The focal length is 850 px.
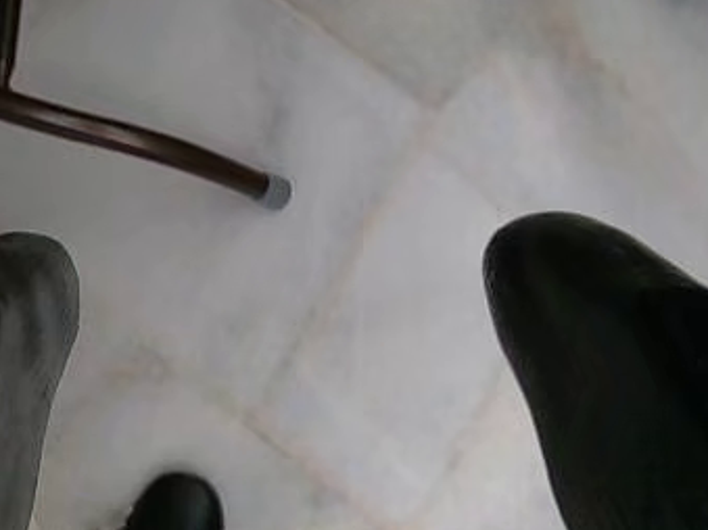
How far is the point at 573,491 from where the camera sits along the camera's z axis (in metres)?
0.09

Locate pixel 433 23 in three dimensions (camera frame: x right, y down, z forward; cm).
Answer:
(6.6, -20.5, 72.1)

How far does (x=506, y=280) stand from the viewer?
0.10m

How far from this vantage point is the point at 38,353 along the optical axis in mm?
83

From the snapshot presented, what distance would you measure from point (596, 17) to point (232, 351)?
0.42 m

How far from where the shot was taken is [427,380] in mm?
678

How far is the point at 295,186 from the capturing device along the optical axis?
684 mm

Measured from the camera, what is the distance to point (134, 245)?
0.66 meters

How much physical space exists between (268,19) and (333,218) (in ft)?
0.58

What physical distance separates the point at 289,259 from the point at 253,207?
0.05 meters

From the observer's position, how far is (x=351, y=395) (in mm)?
667

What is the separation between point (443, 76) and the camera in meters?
0.72

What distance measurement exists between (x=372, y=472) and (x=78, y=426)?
228 mm

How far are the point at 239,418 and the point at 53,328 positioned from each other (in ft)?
1.89

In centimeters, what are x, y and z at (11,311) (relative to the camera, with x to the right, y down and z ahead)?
(-3.1, 0.4, 7.4)

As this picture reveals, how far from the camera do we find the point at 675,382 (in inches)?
2.84

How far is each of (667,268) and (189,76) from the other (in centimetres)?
63.7

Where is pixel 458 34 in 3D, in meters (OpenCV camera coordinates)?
(0.087, -0.196, 0.724)

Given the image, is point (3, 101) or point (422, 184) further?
point (422, 184)

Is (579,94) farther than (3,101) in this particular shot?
Yes
